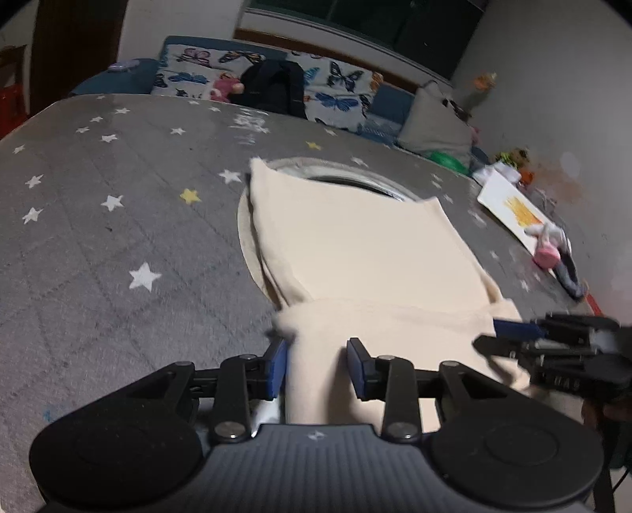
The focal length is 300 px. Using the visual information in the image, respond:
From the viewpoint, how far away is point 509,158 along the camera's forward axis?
1660 millimetres

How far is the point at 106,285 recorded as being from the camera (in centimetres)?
16.2

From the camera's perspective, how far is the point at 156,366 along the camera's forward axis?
14.2cm

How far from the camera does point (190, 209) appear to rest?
0.24m

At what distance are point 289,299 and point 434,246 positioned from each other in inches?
8.45

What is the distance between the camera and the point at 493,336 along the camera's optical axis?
212 millimetres

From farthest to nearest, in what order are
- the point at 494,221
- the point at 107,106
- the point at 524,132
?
1. the point at 524,132
2. the point at 494,221
3. the point at 107,106

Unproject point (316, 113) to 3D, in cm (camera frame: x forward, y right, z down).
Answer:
(151.8, -0.4, -91.6)

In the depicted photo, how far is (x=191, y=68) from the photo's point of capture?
1.21 meters

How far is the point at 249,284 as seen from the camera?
0.21 metres

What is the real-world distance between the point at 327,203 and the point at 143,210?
18.8cm

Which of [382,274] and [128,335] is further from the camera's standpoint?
[382,274]

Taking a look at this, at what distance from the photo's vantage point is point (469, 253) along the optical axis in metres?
0.35

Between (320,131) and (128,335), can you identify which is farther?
(320,131)

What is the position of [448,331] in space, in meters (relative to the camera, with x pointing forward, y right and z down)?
(0.217, 0.105, 0.048)

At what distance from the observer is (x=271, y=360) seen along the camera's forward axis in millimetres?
108

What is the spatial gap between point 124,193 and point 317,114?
61.17 inches

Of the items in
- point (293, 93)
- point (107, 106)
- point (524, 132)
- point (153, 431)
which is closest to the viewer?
point (153, 431)

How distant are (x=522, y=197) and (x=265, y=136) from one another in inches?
23.96

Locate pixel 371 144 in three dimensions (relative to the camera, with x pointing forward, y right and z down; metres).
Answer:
(0.541, 0.109, -0.255)

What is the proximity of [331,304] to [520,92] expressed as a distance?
98.83 inches

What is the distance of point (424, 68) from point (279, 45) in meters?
1.39

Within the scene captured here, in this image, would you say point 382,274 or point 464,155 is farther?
point 464,155
